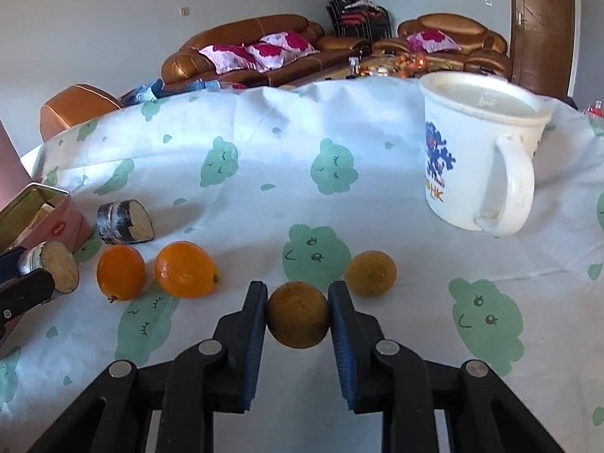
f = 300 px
**Which side of the small round brown fruit @ x=299, y=316, left or right, should a spoon go if it must sit between the small round brown fruit @ x=299, y=316 and the white printed mug in the picture?**
right

**Would a person facing the camera need to reach to their left to get the white printed mug?**
yes

**In a depth visualization where nearer surfaces are drawn brighter, which would appear darker, the white printed mug or the small round brown fruit @ x=299, y=316?**
the white printed mug

